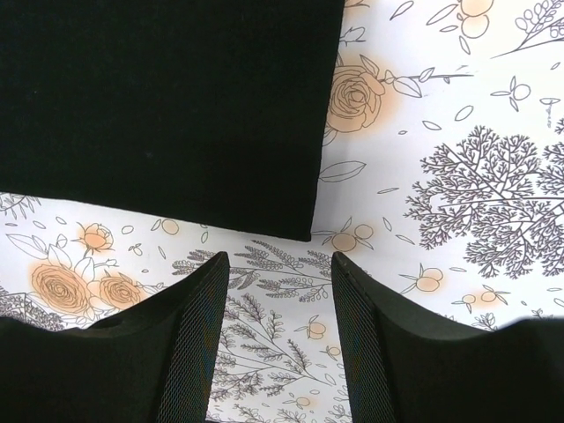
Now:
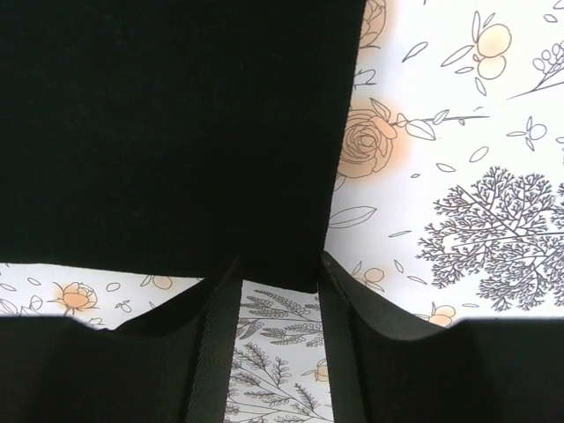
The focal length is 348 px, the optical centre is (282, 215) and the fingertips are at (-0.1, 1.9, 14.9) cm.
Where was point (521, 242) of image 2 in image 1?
[507, 206]
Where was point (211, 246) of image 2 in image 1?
[213, 191]
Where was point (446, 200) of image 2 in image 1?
[432, 158]
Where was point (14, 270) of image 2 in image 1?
[45, 209]
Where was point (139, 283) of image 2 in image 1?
[150, 227]
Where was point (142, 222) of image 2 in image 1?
[154, 163]
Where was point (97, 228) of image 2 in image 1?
[116, 169]
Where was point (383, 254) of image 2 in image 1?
[372, 210]
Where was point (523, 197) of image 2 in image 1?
[508, 159]
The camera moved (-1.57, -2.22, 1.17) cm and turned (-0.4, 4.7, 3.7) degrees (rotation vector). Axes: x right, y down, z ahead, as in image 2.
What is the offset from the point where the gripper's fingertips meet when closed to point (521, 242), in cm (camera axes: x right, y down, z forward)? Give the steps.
Same point in image 1: (507, 206)
Lens distortion: small
Without the rotation = (507, 206) rotated by (0.4, -4.7, -3.7) degrees = (468, 191)
Disparity in x = 468 − 521 = -53 px
Pixels from centre = 468 − 282 = 186 px
Depth = (focal length × move right − pixels from centre × move ahead) / disparity = (348 × (-1.57) − 186 × 1.17) / (-53) = (-546.36 − 217.62) / (-53) = -763.98 / (-53) = 14.4 cm
Right of the camera = (x − centre x) × depth / focal length = (521 − 282) × 14.4 / 348 = 9.9 cm
Down from the camera = (y − centre y) × depth / focal length = (242 − 215) × 14.4 / 348 = 1.1 cm
From the fingertips = (right, down, depth) − fingertips = (9.9, 1.1, 14.4) − (-0.1, 1.9, 14.9) = (10.0, -0.8, -0.5) cm
If I closed now, would that point be between the fingertips? no
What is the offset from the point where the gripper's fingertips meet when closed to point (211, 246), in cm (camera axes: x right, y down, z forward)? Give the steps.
Same point in image 1: (213, 191)
Lens distortion: small
Without the rotation = (213, 191) rotated by (0.4, -4.7, -3.7) degrees = (181, 194)
Disparity in y = 194 − 246 = -52 px
Pixels from centre = 194 − 215 = -21 px
Depth = (focal length × move down − pixels from centre × move ahead) / disparity = (348 × (-2.22) − (-21) × 1.17) / (-52) = (-772.56 − (-24.57)) / (-52) = -747.99 / (-52) = 14.4 cm
Right of the camera = (x − centre x) × depth / focal length = (211 − 282) × 14.4 / 348 = -2.9 cm
Down from the camera = (y − centre y) × depth / focal length = (246 − 215) × 14.4 / 348 = 1.3 cm
From the fingertips = (right, down, depth) − fingertips = (-2.9, 1.3, 14.4) − (-0.1, 1.9, 14.9) = (-2.8, -0.6, -0.5) cm
If I closed now, would that point be between the fingertips? maybe
